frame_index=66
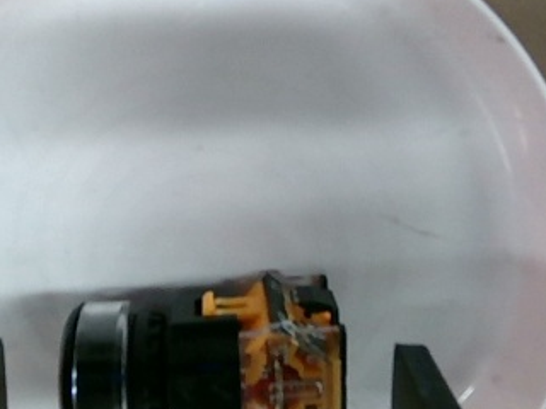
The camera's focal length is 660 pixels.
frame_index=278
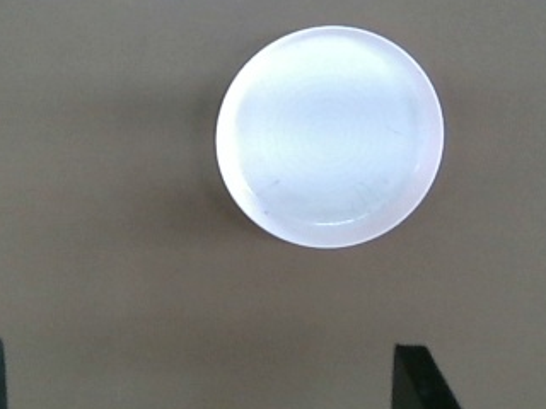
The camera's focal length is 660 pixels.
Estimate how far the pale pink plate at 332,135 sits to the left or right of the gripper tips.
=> Right: 8.4 centimetres.
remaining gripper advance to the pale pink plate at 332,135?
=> 39.1 centimetres.
